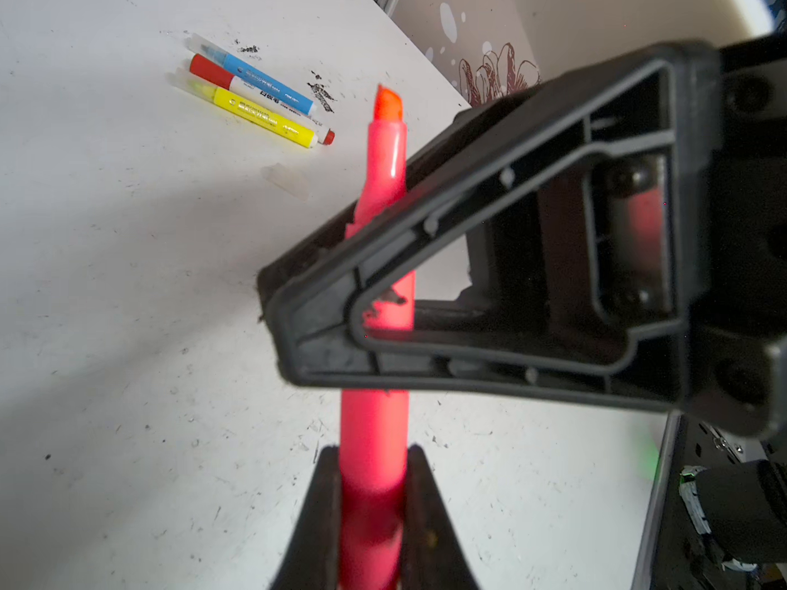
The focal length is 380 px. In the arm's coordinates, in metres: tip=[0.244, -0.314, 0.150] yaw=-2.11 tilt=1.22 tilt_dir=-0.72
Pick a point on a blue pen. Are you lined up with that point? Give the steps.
Blue pen: pixel (265, 81)
Going straight down, the gripper lands at: (246, 532)
Gap right in the image ≈ -0.054 m (measured parallel to the ground, though from here the point appears right of the landing spot)
Gap up in the image ≈ 0.344 m
Image right, in the arm's axes = (cos(yaw), sin(yaw)) = (cos(-2.11), sin(-2.11)) = (-0.513, -0.858)
Image up, in the arm's axes = (-sin(yaw), cos(yaw)) = (0.858, -0.513)
Move = gap right × image right + gap up × image up = -0.054 × (-0.513, -0.858) + 0.344 × (0.858, -0.513) = (0.323, -0.130) m
Target = tip + move = (0.244, -0.314) + (0.323, -0.130) = (0.567, -0.444) m
Distance to move = √(0.323² + (-0.130)²) = 0.348 m
Lined up (within 0.02 m)? 0.348 ≥ 0.02, so no
